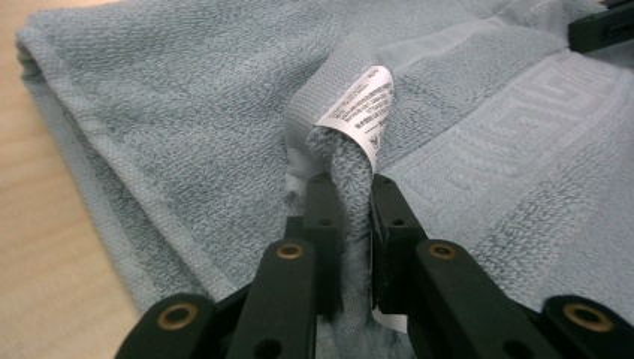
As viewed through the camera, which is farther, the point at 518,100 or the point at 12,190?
the point at 518,100

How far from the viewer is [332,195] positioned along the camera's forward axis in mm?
90

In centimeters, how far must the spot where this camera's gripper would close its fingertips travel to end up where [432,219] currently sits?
3.2

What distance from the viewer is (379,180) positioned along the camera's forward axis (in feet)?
0.332

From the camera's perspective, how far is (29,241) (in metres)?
0.091

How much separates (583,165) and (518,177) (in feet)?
0.184

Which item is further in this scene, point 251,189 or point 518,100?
point 518,100

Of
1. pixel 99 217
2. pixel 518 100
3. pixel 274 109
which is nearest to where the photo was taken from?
pixel 99 217

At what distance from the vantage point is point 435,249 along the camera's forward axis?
7.1cm

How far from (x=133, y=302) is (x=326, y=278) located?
0.057 metres

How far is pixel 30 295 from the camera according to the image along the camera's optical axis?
3.33 inches

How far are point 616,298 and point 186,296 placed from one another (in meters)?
0.151

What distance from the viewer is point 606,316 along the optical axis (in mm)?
55

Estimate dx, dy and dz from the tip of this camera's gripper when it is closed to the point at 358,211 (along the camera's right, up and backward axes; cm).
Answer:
(0.2, -0.2, 2.1)

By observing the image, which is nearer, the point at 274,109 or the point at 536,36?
the point at 274,109

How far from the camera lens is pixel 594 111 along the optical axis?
206mm

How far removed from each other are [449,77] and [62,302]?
198mm

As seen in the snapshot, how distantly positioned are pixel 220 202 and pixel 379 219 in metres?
0.046

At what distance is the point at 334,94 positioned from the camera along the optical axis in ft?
0.372

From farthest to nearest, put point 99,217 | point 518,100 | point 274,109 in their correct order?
1. point 518,100
2. point 274,109
3. point 99,217

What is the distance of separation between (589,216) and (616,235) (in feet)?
0.053

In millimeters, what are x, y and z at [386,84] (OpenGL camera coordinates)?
(25, 34, -117)

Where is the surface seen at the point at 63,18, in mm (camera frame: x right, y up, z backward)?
(-82, 52, -104)

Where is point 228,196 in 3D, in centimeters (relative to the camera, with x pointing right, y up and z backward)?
(-2.7, -0.5, -9.7)

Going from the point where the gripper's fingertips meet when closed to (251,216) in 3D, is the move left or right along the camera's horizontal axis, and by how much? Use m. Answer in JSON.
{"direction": "left", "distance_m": 0.029}

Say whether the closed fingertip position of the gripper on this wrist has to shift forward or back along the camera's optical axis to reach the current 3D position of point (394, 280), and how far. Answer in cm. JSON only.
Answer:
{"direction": "back", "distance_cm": 3.7}

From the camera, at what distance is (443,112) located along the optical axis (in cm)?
16.9
